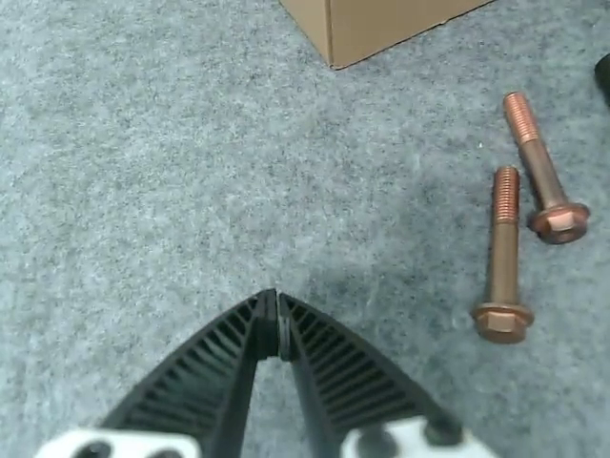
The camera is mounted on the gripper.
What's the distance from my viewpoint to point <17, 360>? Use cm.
17.6
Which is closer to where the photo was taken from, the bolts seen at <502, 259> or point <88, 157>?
bolts seen at <502, 259>
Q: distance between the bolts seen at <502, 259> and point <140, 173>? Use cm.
16.7
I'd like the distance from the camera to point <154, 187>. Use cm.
20.6
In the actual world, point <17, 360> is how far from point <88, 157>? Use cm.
9.9
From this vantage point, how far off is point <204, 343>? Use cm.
10.5
